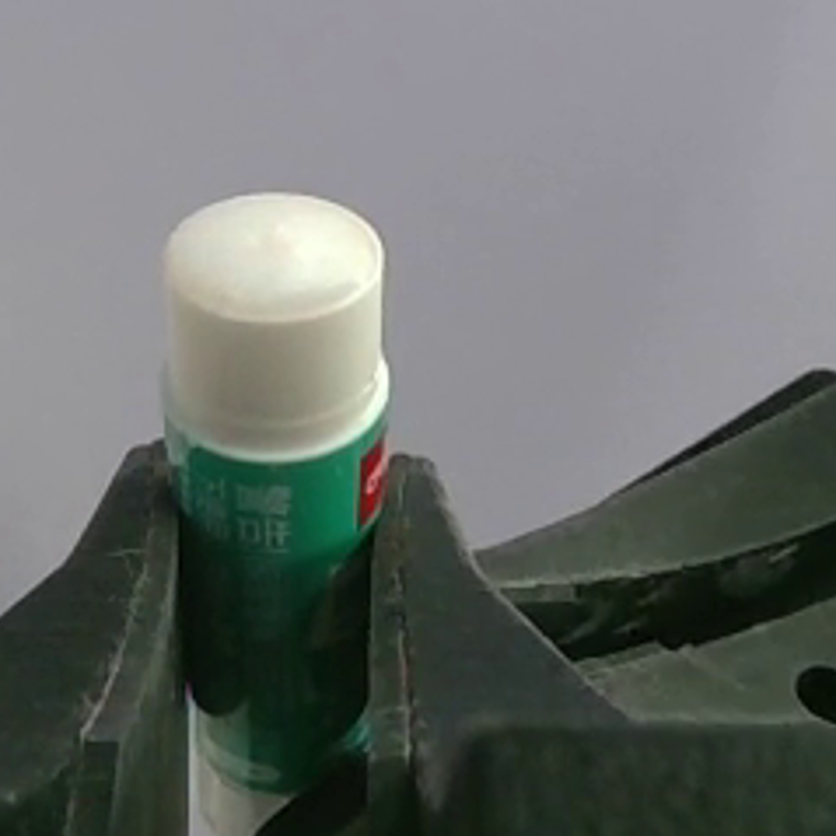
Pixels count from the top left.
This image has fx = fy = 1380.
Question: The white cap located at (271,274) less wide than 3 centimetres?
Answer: yes

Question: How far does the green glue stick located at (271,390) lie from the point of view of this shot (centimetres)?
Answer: 10.7 centimetres

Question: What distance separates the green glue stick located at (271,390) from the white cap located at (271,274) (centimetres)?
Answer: 0.9 centimetres

